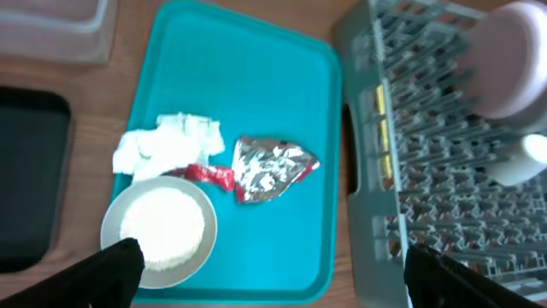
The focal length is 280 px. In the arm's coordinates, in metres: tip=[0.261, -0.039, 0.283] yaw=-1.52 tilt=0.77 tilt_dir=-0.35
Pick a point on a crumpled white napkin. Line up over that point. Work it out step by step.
Crumpled white napkin: at (167, 140)
Spot straight below the gripper: (194, 231)
Gap right in the picture ≈ -0.042 m
Gap up in the picture ≈ 0.104 m
Picture right, in the arm's axes = (cos(yaw), sin(yaw)) = (cos(-1.52), sin(-1.52)) = (0.051, -0.999)
Picture up, in the arm's axes = (-sin(yaw), cos(yaw)) = (0.999, 0.051)
Move = gap right · picture right + gap up · picture up = -0.042 · (0.051, -0.999) + 0.104 · (0.999, 0.051) = (0.102, 0.047) m
New position = tip + move = (0.261, -0.039) + (0.102, 0.047) = (0.363, 0.008) m
Length of the move = √(0.102² + 0.047²) = 0.112 m
Lined up to begin with (within 0.02 m)? 0.112 ≥ 0.02, so no
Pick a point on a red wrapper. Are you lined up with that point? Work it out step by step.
Red wrapper: at (209, 174)
Spot straight below the gripper: (194, 231)
Gap right in the picture ≈ 0.015 m
Gap up in the picture ≈ 0.072 m
Picture right, in the arm's axes = (cos(yaw), sin(yaw)) = (cos(-1.52), sin(-1.52)) = (0.051, -0.999)
Picture up, in the arm's axes = (-sin(yaw), cos(yaw)) = (0.999, 0.051)
Move = gap right · picture right + gap up · picture up = 0.015 · (0.051, -0.999) + 0.072 · (0.999, 0.051) = (0.073, -0.011) m
New position = tip + move = (0.261, -0.039) + (0.073, -0.011) = (0.334, -0.050) m
Length of the move = √(0.073² + (-0.011)²) = 0.074 m
Lined up (within 0.02 m)? 0.074 ≥ 0.02, so no
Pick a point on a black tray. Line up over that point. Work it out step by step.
Black tray: at (25, 179)
Spot straight below the gripper: (194, 231)
Gap right in the picture ≈ -0.188 m
Gap up in the picture ≈ 0.056 m
Picture right, in the arm's axes = (cos(yaw), sin(yaw)) = (cos(-1.52), sin(-1.52)) = (0.051, -0.999)
Picture up, in the arm's axes = (-sin(yaw), cos(yaw)) = (0.999, 0.051)
Move = gap right · picture right + gap up · picture up = -0.188 · (0.051, -0.999) + 0.056 · (0.999, 0.051) = (0.046, 0.191) m
New position = tip + move = (0.261, -0.039) + (0.046, 0.191) = (0.307, 0.152) m
Length of the move = √(0.046² + 0.191²) = 0.196 m
Lined up to begin with (within 0.02 m)? 0.196 ≥ 0.02, so no
